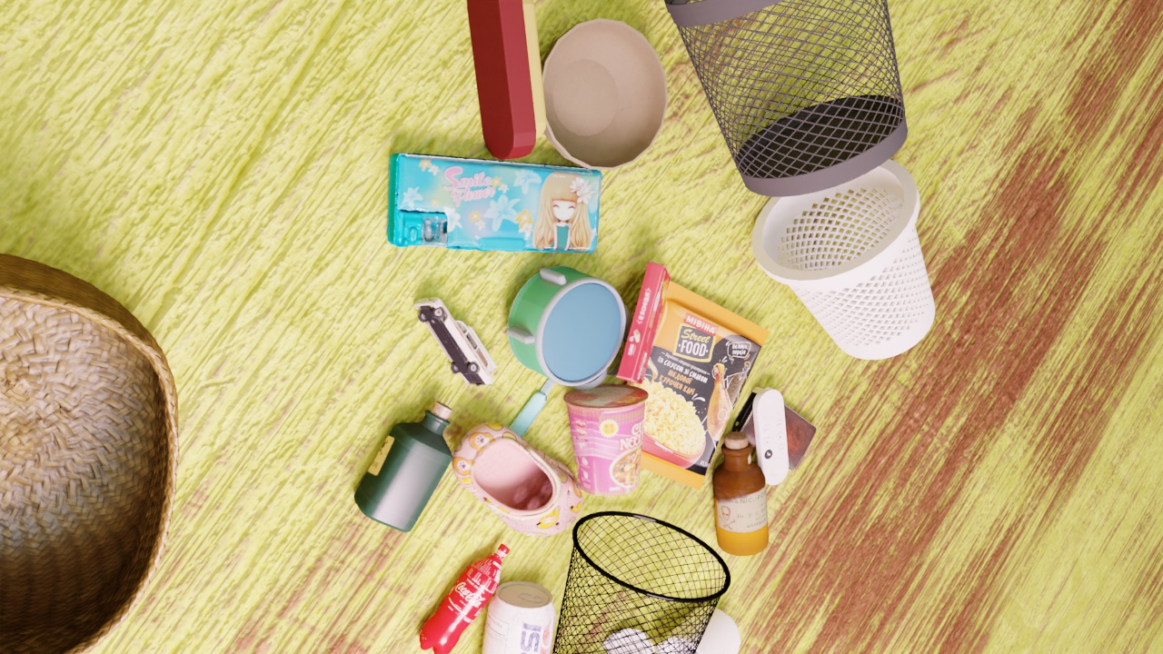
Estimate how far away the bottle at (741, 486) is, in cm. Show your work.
Opposite edges: (736, 431), (742, 555)
Real size across the view ~ 16.1 cm
Apparent size = sqrt((742 - 736)**2 + (555 - 431)**2) = 124 px
Focal length ~ 830 px
Distance = focal length * real size / apparent size = 830 * 16.1 / 124 = 107.8 cm
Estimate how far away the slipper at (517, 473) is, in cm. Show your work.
Opposite edges: (460, 441), (577, 519)
Real size across the view ~ 15.3 cm
Apparent size = sqrt((577 - 460)**2 + (519 - 441)**2) = 141 px
Distance = focal length * real size / apparent size = 830 * 15.3 / 141 = 90.1 cm
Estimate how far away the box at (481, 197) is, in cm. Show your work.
Opposite edges: (389, 198), (599, 210)
Real size across the view ~ 21.8 cm
Apparent size = sqrt((599 - 389)**2 + (210 - 198)**2) = 210 px
Distance = focal length * real size / apparent size = 830 * 21.8 / 210 = 86.2 cm
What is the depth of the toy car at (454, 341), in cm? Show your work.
Opposite edges: (430, 299), (485, 385)
Real size across the view ~ 10.8 cm
Apparent size = sqrt((485 - 430)**2 + (385 - 299)**2) = 102 px
Distance = focal length * real size / apparent size = 830 * 10.8 / 102 = 87.9 cm
